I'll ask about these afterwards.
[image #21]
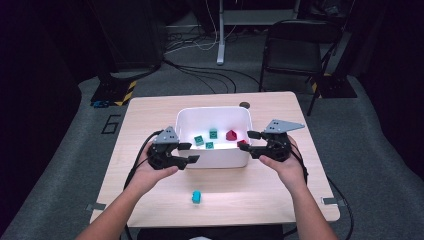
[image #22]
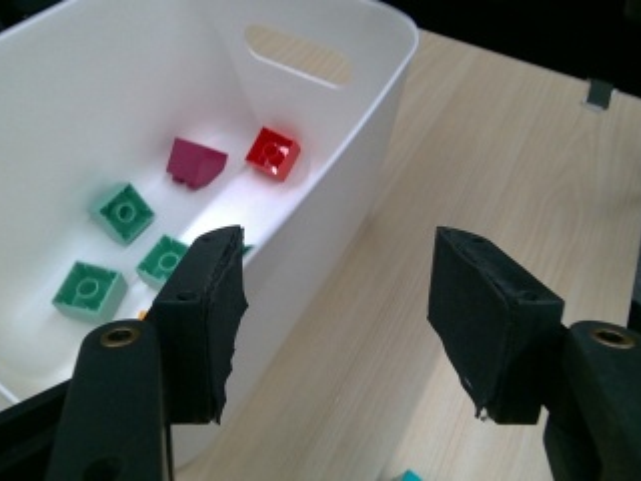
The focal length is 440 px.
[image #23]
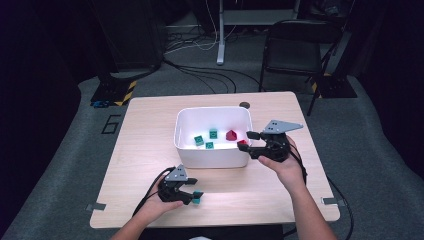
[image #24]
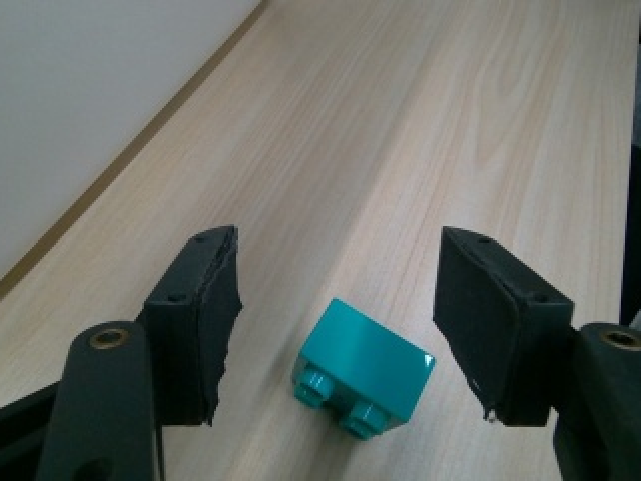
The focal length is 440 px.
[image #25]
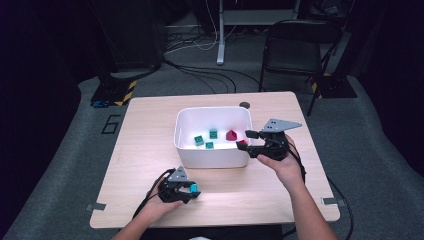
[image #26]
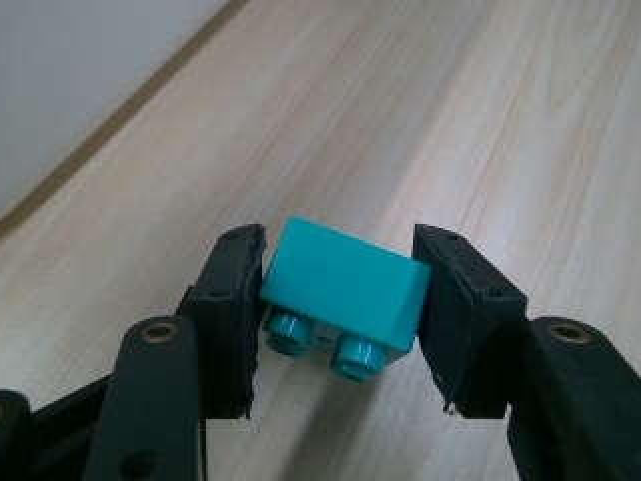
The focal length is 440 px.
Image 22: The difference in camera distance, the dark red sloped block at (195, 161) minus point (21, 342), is 7 cm.
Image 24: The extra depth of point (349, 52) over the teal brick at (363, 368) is 11 cm.
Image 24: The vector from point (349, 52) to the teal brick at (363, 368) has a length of 17 cm.
